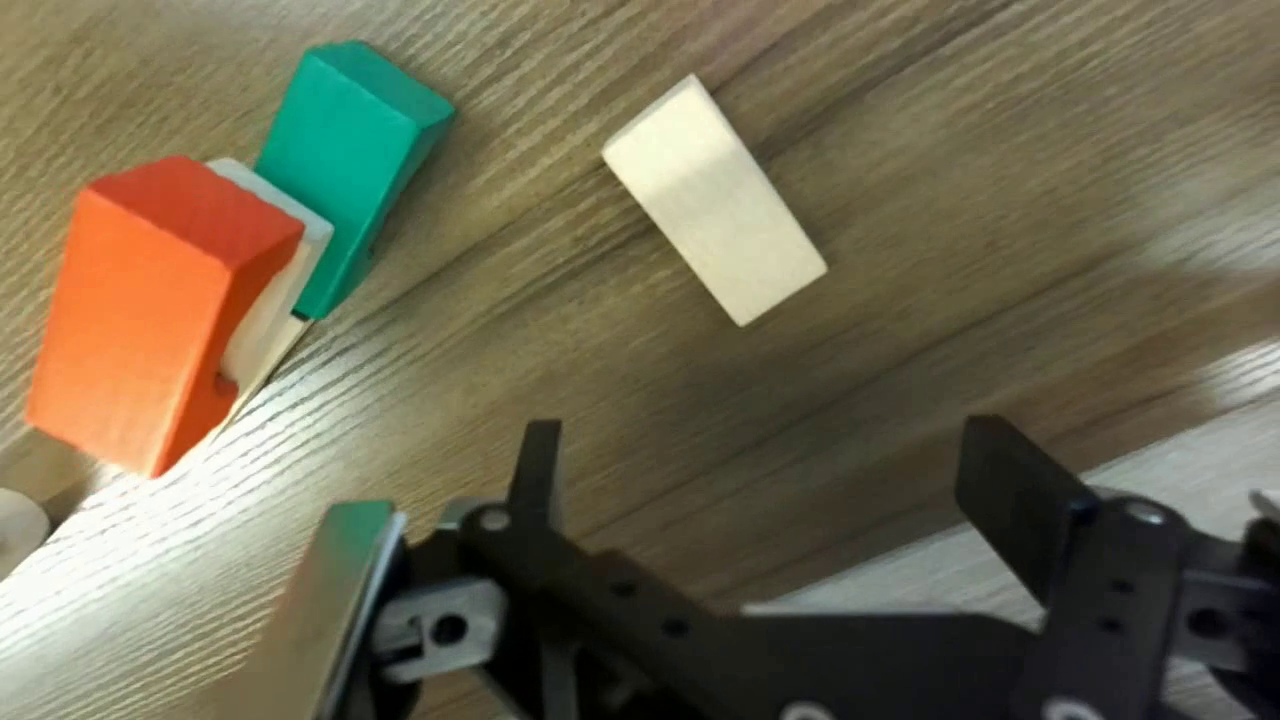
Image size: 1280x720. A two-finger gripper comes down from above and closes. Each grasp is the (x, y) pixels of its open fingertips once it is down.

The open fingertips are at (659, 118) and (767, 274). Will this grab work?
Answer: No

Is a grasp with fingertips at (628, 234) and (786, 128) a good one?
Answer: Yes

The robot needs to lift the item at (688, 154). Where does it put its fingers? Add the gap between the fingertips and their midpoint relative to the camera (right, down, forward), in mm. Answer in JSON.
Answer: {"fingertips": [[640, 255], [798, 139]], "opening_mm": 51, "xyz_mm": [20, -43, 195]}

